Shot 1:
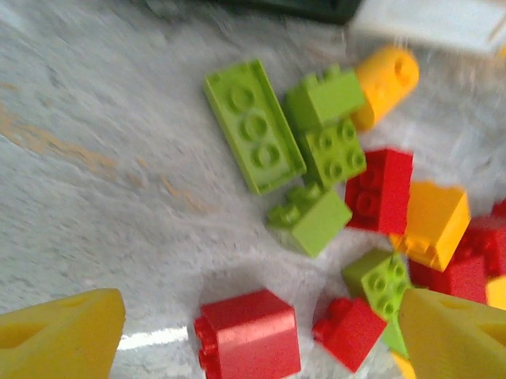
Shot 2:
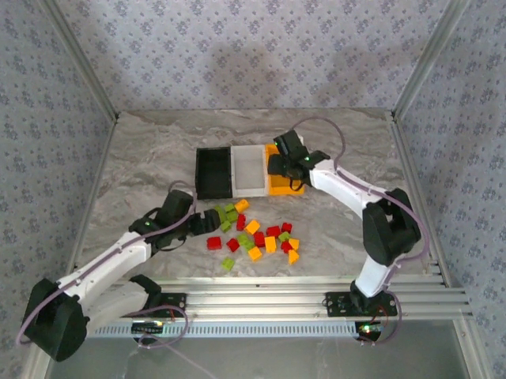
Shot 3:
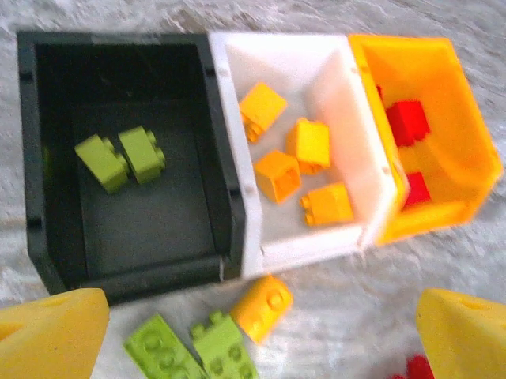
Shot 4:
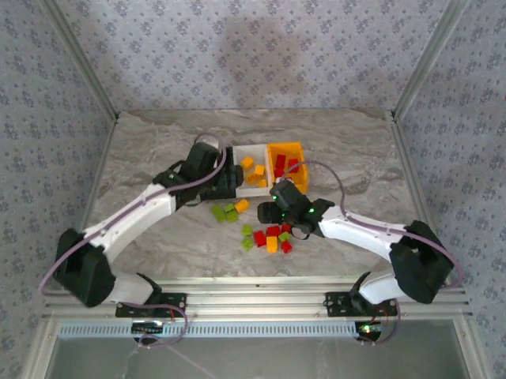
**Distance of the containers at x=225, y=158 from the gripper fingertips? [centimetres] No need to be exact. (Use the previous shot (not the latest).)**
13

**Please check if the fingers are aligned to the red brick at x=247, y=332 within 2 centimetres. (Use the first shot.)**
no

